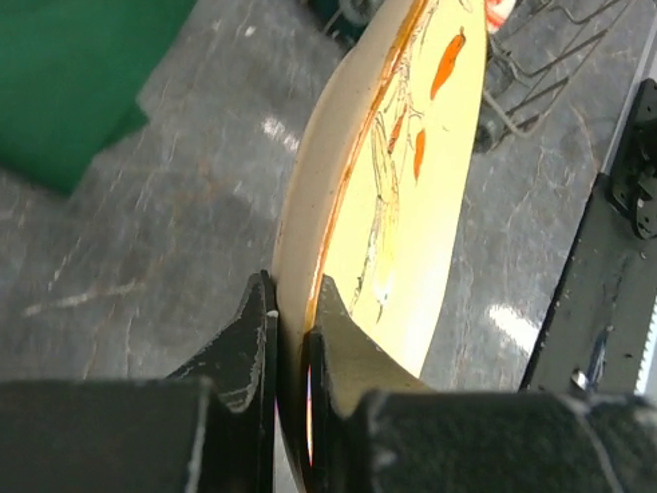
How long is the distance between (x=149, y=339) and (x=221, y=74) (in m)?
0.195

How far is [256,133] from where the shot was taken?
1.245ft

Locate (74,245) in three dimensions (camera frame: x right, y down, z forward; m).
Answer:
(-0.152, 0.000, 0.306)

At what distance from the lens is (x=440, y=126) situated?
0.241 meters

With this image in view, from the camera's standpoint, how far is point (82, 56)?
0.309m

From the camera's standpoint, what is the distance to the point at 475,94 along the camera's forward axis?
9.68 inches

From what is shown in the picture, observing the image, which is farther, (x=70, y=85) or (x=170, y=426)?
(x=70, y=85)

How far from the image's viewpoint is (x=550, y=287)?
49.0 centimetres

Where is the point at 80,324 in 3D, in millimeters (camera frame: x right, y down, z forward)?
(-144, 46, 300)

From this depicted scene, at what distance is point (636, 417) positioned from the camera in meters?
0.035

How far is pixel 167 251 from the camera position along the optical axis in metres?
0.332

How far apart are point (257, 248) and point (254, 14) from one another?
18.8 centimetres

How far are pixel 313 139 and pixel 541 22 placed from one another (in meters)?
0.564

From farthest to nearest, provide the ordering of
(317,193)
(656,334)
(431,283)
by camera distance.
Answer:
(656,334), (431,283), (317,193)

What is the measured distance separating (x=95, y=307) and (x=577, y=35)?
0.564 metres

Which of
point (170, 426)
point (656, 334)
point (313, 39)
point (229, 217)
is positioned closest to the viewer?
point (170, 426)

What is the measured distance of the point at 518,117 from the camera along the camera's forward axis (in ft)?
1.703

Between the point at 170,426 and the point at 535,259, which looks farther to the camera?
the point at 535,259

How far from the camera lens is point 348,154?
3.97 inches

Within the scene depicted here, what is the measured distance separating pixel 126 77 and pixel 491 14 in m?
0.304

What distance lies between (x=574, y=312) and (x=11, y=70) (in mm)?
486

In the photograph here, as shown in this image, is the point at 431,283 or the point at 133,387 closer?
the point at 133,387

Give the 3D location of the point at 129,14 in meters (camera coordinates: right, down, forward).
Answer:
(-0.131, -0.153, 0.330)
